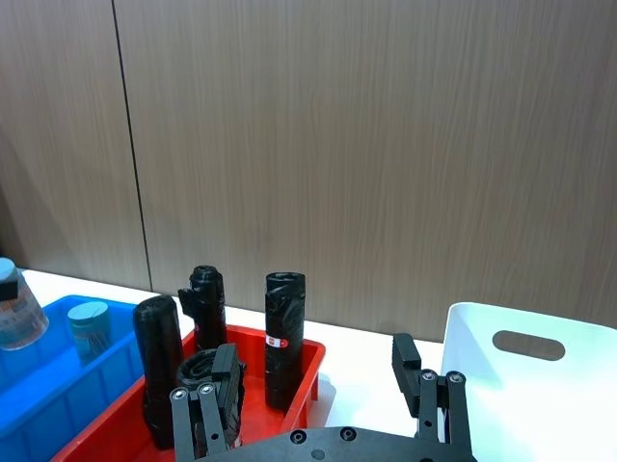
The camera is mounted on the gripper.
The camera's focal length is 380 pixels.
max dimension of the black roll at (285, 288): 0.164 metres
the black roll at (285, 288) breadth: 0.041 metres
